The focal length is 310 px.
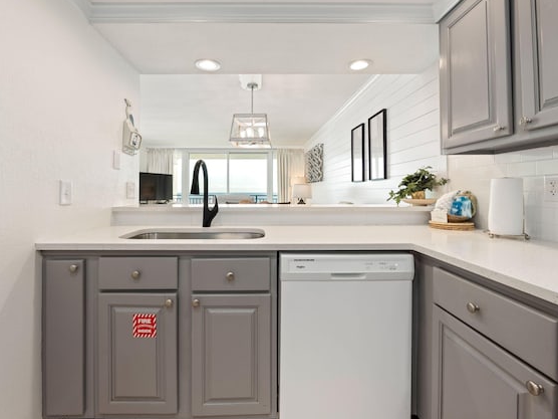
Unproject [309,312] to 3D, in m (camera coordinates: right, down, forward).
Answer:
(0.13, 0.43, 1.30)

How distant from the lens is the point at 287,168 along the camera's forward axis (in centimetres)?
839

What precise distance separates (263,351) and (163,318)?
45 centimetres

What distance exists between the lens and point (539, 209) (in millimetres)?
1443

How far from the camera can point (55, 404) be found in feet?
4.24

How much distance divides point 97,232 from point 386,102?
2.63m

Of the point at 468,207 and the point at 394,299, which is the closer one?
the point at 394,299

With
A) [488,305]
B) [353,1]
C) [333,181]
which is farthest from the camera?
[333,181]

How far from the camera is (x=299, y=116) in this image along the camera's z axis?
5.06 m

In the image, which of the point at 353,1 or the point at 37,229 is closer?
the point at 37,229

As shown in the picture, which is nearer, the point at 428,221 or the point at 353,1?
the point at 353,1

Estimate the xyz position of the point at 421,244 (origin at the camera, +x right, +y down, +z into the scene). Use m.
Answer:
(0.59, 0.14, 1.30)

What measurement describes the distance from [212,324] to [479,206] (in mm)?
1600

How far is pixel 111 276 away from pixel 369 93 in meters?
3.12

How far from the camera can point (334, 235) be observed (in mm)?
1585

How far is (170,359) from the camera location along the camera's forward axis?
130 centimetres

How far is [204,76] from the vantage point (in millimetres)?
3386

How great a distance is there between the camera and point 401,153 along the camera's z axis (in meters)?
2.64

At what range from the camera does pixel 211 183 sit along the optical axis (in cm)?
833

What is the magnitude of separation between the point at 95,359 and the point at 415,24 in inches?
88.5

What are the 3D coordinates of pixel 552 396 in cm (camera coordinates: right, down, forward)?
(63, 43, 73)

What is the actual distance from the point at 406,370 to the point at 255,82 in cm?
309

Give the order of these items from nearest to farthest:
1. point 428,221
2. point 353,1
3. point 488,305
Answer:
1. point 488,305
2. point 353,1
3. point 428,221
